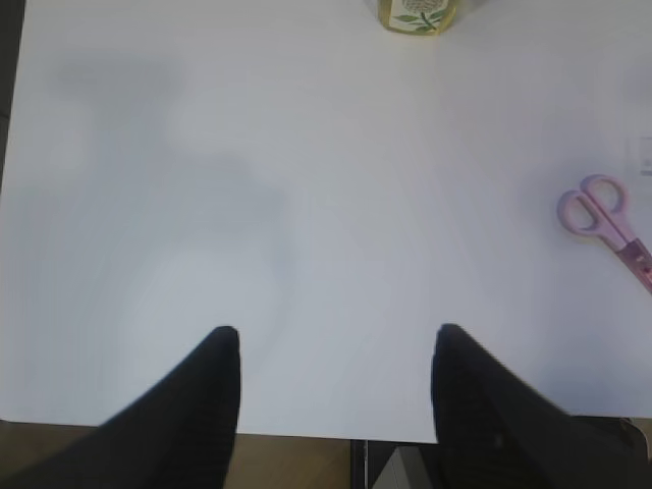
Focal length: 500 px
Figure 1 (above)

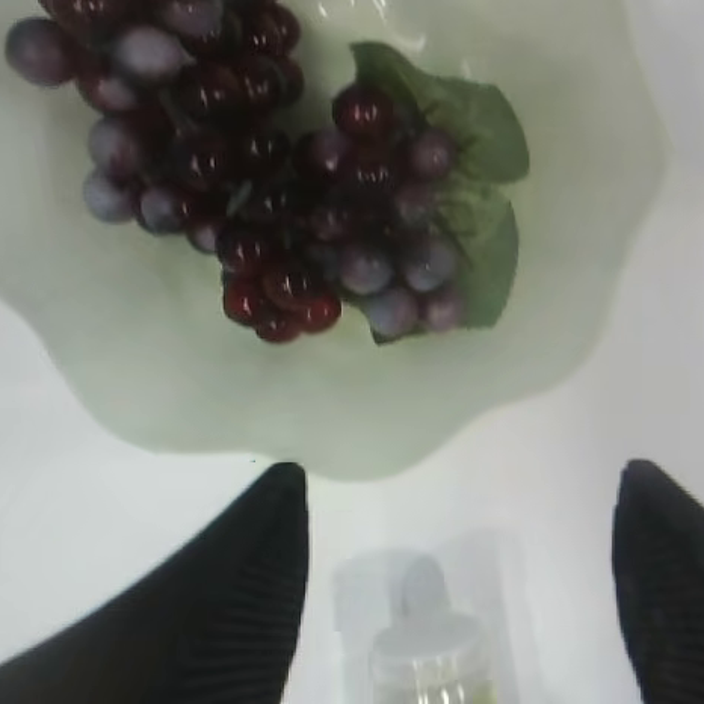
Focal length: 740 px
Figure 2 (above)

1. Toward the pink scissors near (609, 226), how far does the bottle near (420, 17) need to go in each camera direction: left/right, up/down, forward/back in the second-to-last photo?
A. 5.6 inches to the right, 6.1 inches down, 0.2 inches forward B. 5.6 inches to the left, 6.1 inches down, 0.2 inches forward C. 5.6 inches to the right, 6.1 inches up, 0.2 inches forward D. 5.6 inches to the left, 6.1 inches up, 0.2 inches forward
A
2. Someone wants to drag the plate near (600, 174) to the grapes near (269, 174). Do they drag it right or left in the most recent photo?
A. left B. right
A
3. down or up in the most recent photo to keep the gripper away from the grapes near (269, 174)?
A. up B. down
B
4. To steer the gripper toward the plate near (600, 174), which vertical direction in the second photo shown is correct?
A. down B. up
B
